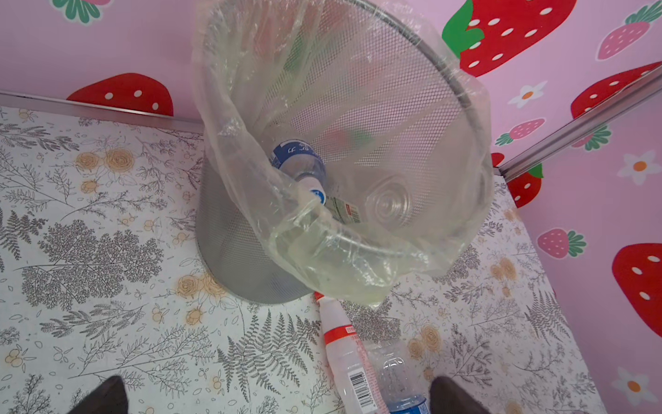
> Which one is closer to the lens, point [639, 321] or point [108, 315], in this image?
Point [108, 315]
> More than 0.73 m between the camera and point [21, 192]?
Nope
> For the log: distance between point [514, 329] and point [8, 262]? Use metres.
0.817 m
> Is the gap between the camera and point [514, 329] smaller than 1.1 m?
Yep
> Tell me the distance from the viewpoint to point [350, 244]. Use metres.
0.192 m
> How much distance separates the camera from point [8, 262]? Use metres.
0.308 m
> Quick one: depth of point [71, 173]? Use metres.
0.379 m
